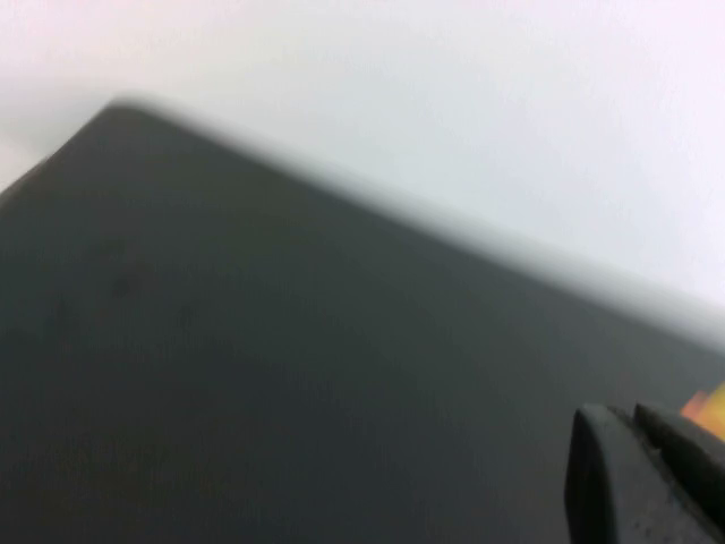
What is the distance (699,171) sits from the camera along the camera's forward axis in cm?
58.4

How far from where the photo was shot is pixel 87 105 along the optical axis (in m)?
0.523

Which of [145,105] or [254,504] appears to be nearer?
[254,504]

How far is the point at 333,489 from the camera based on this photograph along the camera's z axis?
0.323 metres

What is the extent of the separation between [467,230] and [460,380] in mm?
194

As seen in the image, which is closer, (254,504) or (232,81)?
(254,504)

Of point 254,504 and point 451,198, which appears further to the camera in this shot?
point 451,198

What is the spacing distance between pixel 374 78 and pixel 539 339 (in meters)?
0.231

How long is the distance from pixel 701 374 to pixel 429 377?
0.250 metres

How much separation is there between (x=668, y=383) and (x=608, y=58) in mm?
248

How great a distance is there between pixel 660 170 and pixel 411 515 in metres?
0.396

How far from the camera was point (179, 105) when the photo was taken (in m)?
0.530

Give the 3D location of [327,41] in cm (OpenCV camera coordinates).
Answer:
(-2.7, -17.4, 50.9)

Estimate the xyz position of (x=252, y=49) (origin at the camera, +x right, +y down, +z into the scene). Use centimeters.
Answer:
(-8.3, -16.9, 50.9)

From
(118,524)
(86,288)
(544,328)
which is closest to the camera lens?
(118,524)

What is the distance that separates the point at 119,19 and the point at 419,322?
30.2 centimetres

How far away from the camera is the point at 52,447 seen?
0.291 metres

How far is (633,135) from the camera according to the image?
563 mm

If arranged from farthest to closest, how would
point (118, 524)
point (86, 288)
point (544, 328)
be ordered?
point (544, 328) → point (86, 288) → point (118, 524)

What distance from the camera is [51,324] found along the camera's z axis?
0.338 meters

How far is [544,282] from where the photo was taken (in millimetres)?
553

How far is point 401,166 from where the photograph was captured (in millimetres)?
566

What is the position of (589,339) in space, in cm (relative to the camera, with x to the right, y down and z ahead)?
(16.5, 4.5, 50.9)
